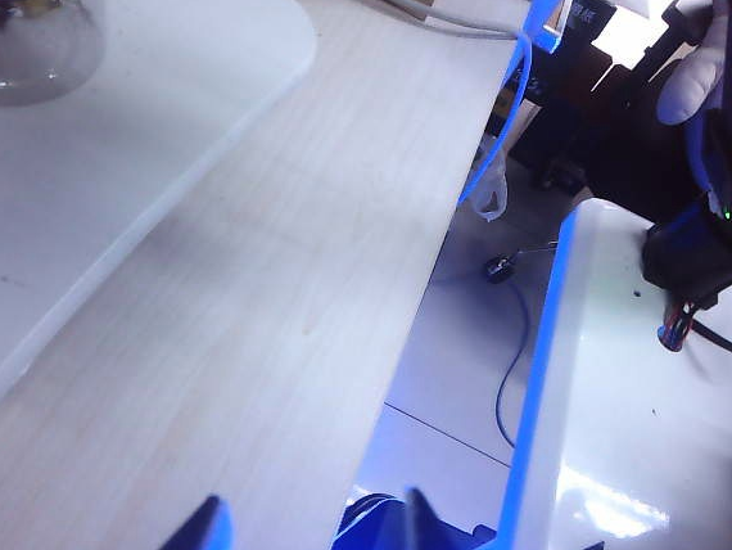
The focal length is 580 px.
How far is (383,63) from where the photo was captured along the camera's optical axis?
46.5 centimetres

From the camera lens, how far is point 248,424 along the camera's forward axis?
294 mm

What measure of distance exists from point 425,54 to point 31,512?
1.372 ft

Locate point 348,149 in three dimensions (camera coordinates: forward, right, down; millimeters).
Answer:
(408, -12, -88)

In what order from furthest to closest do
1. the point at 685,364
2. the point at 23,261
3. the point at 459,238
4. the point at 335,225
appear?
the point at 459,238 > the point at 685,364 > the point at 335,225 > the point at 23,261

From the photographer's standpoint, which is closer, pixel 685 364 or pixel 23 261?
pixel 23 261

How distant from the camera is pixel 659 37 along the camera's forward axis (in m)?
1.051

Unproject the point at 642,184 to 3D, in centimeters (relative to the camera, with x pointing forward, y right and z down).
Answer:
(106.3, 50.5, -16.5)

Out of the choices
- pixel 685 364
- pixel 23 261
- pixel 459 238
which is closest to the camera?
pixel 23 261

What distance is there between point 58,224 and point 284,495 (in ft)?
0.527

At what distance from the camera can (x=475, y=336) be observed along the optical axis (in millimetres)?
1292

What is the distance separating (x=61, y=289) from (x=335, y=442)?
14.9 centimetres

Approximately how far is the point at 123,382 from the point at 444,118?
30.3cm

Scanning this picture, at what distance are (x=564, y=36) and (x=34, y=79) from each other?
121.1 centimetres

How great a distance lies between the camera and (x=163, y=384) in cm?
29.0

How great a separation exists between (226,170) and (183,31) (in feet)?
0.266

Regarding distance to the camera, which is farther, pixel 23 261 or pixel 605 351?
pixel 605 351

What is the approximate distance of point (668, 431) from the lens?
14.64 inches

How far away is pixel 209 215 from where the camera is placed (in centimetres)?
34.7

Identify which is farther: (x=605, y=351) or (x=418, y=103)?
(x=418, y=103)

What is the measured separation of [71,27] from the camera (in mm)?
293

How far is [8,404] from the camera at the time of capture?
265 millimetres

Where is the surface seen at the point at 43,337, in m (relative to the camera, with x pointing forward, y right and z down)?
(0.233, -0.127, 0.025)
